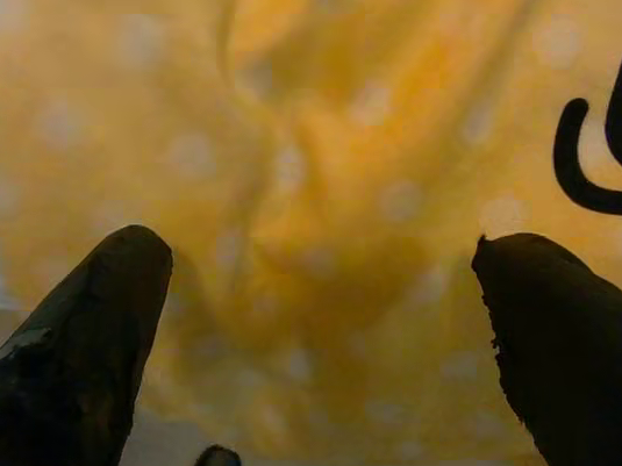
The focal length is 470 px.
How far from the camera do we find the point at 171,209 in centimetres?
11.8

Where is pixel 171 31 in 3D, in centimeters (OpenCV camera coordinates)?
(-3.2, -4.6, 10.4)

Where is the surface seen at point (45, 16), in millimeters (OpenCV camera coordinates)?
(-61, -50, 104)

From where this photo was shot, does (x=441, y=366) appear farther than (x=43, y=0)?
Yes

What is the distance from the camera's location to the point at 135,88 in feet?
0.340

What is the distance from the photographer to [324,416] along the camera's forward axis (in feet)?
0.507

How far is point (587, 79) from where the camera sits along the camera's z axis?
0.382ft

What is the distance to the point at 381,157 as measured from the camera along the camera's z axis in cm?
11.5

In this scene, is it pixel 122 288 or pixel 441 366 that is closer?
pixel 122 288

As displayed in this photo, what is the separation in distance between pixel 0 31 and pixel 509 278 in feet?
0.408

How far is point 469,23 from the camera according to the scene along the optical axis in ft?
0.360

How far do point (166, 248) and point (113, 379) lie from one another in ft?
0.118

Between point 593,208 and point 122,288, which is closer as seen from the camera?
point 122,288

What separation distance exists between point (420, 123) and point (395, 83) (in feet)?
0.038

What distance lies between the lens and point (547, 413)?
0.259ft

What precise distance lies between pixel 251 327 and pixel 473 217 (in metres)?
0.068

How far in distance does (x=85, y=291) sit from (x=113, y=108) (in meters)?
0.050

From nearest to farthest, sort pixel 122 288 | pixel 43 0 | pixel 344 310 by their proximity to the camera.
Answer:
pixel 122 288 < pixel 43 0 < pixel 344 310

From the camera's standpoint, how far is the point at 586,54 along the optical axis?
4.53 inches

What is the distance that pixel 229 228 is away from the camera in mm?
123

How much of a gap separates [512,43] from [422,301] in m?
0.067

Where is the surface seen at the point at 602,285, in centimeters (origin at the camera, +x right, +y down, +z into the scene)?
(4.8, 0.8, 7.9)

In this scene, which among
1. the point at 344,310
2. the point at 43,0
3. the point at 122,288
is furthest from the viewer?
the point at 344,310
